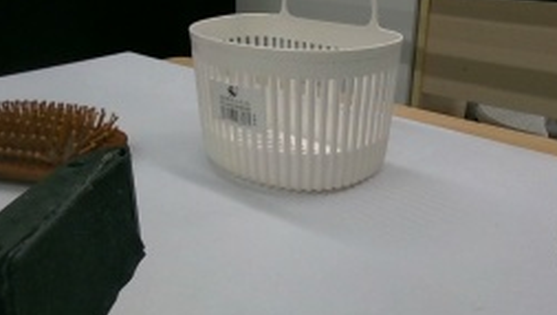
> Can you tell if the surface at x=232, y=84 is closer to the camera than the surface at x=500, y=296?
no
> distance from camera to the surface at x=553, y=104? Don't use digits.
one hundred thirty-two centimetres
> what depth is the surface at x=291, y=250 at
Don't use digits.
twenty-seven centimetres
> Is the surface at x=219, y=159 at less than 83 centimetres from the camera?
yes
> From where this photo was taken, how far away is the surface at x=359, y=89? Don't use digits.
thirty centimetres
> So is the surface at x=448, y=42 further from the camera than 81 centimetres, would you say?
yes
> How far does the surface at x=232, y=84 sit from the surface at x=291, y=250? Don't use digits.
eleven centimetres
